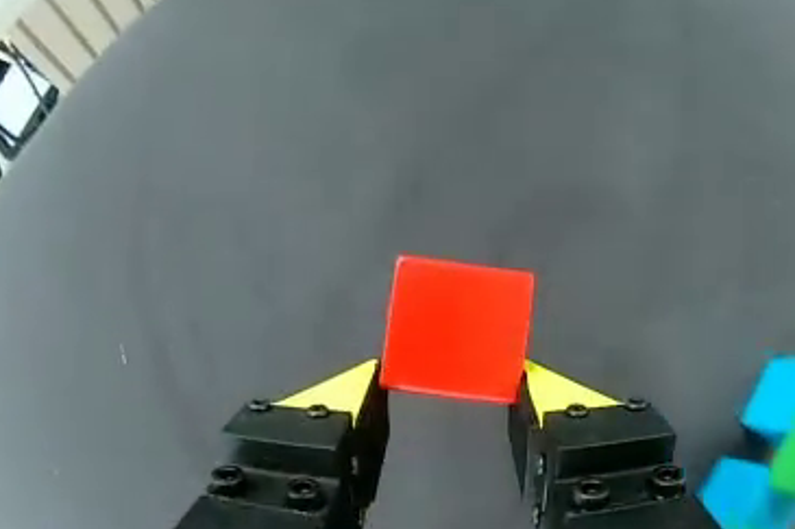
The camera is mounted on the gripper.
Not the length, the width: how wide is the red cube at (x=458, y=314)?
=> Approximately 28 mm.
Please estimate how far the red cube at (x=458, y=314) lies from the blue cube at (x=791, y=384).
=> Approximately 138 mm.
